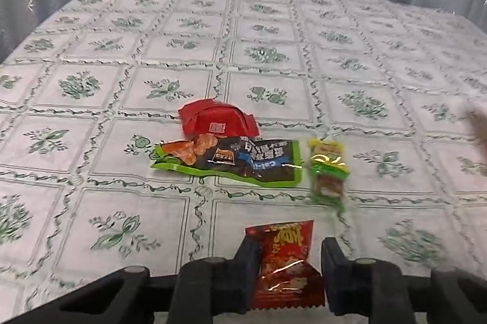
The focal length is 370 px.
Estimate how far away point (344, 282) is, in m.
0.102
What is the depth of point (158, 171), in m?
0.266
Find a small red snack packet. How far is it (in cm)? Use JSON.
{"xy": [285, 265], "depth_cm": 13.4}
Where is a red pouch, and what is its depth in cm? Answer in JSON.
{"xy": [215, 124], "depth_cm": 29.6}
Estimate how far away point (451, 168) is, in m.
0.322
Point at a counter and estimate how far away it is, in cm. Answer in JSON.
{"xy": [56, 198], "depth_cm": 22.8}
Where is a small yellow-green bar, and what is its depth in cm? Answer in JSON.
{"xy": [327, 173], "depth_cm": 27.9}
